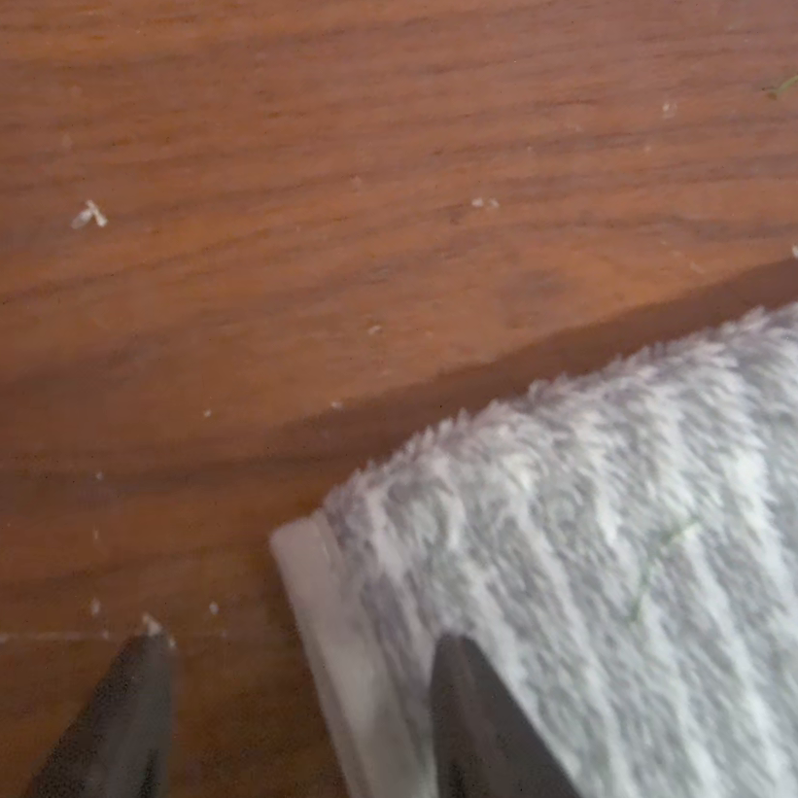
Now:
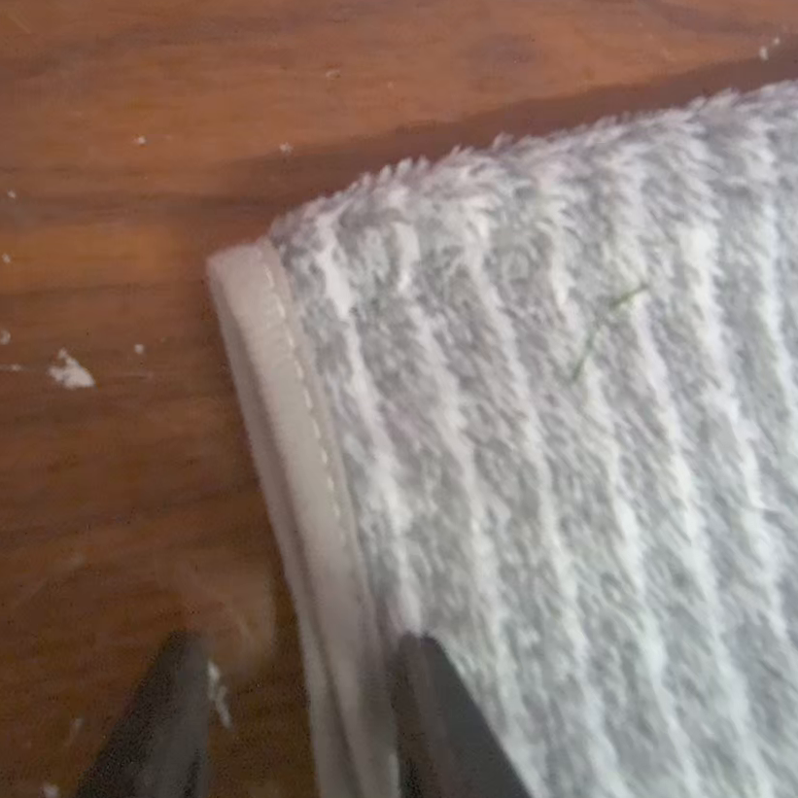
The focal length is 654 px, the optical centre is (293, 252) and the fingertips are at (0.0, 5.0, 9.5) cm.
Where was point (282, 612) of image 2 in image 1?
out of view
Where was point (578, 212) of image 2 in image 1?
[619, 455]
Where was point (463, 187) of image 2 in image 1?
[502, 444]
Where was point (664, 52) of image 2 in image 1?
[693, 266]
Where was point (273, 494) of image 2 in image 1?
[343, 753]
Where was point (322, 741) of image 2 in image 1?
out of view
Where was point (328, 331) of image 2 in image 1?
[384, 601]
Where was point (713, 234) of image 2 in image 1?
[759, 462]
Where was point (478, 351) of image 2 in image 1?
[532, 598]
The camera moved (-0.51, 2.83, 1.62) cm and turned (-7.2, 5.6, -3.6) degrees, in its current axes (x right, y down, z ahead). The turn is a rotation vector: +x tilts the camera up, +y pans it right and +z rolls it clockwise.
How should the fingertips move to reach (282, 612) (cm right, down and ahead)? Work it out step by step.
Match in image 1: out of view, so can't triangulate
Depth by eye ≈ 10.3 cm
Right of the camera ≈ -0.2 cm
Down from the camera ≈ 5.3 cm
From the fingertips = (right, down, depth) − fingertips = (-0.2, 5.3, 10.3) − (0.0, 5.0, 9.5) = (-0.2, 0.3, 0.8) cm
Is that point where the fingertips would close? maybe
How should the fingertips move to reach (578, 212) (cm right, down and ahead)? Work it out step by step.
Match in image 1: (619, 455)
Lens distortion: small, but non-square pixels can throw off triangulation
Depth by eye ≈ 10.6 cm
Right of the camera = (x − centre x) × depth ÷ focal length = (578 − 293) × 10.6 ÷ 654 = 4.6 cm
Down from the camera = (y − centre y) × depth ÷ focal length = (212 − 252) × 10.6 ÷ 654 = -0.6 cm
From the fingertips = (right, down, depth) − fingertips = (4.6, -0.6, 10.6) − (0.0, 5.0, 9.5) = (4.6, -5.6, 1.1) cm
Is that point where the fingertips would close? no
